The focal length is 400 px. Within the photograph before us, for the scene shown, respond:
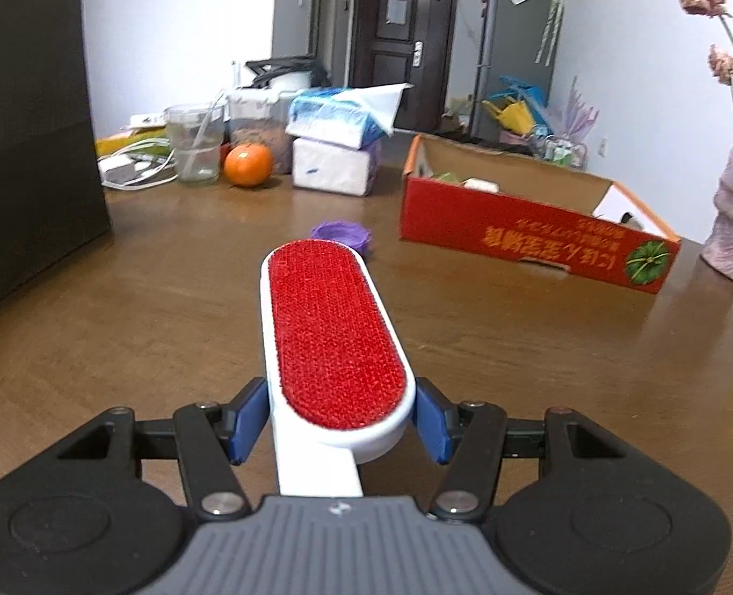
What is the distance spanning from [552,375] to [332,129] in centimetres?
37.7

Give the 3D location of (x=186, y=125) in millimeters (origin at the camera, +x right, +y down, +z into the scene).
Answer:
(-234, -226, 454)

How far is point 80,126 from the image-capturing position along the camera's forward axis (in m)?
0.30

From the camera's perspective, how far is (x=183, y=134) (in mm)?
461

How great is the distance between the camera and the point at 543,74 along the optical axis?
8.088ft

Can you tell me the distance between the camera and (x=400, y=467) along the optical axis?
200 millimetres

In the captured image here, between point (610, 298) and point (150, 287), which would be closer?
point (150, 287)

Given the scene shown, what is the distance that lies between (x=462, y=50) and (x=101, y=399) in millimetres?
4836

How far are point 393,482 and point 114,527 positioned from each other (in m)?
0.17

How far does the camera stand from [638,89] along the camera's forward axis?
1.24 metres

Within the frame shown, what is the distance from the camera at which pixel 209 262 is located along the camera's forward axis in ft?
1.13

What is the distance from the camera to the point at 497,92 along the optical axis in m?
2.55

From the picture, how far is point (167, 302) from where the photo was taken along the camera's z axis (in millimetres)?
291

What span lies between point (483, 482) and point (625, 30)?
212.6 cm

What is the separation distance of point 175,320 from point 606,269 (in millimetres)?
425

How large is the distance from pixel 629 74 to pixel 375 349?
1.94 metres

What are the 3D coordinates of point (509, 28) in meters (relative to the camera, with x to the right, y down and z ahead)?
(1.082, -1.951, 2.329)

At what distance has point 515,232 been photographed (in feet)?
1.27

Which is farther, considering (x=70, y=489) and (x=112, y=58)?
(x=112, y=58)

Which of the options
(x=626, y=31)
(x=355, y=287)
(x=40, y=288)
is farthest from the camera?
(x=626, y=31)

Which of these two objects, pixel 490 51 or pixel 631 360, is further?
pixel 490 51

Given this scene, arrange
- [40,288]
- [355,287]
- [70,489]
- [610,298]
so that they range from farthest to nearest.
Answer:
[610,298]
[40,288]
[355,287]
[70,489]

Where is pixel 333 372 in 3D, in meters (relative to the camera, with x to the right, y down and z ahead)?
(-0.011, 0.025, 0.132)
